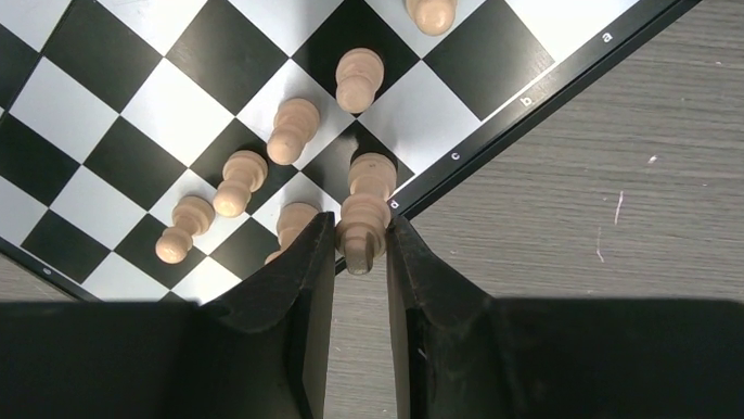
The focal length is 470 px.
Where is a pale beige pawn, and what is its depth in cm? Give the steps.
Pixel: (193, 213)
Endpoints: (168, 263), (201, 199)
Apparent size = sqrt((201 - 168)**2 + (263 - 199)**2) = 72 px
True size ~ 2.9 cm
Distance = focal length * true size / apparent size = 470 * 2.9 / 72 = 18.9 cm
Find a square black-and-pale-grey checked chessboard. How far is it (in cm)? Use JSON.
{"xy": [126, 23], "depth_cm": 15.7}
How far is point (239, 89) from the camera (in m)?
0.167
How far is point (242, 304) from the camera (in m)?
0.077
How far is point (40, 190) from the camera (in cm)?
19.5
